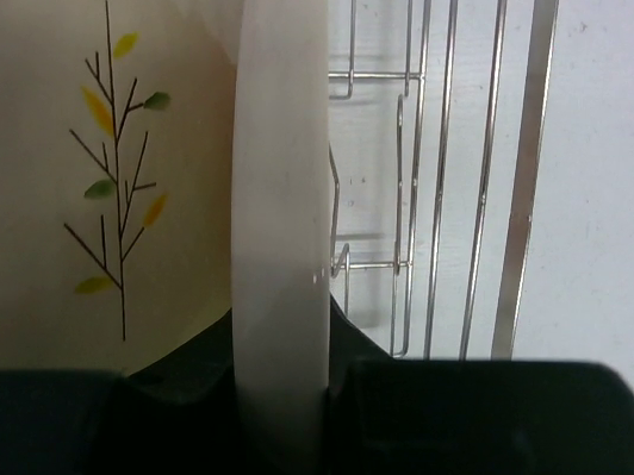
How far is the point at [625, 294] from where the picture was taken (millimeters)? about 342 millimeters
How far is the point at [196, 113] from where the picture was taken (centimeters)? about 14.4 centimeters
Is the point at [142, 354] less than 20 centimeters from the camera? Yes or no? yes
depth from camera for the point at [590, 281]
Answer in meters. about 0.334 meters
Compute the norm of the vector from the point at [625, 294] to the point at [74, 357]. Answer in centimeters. about 36.4 centimeters
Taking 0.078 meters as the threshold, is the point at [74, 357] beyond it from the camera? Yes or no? yes
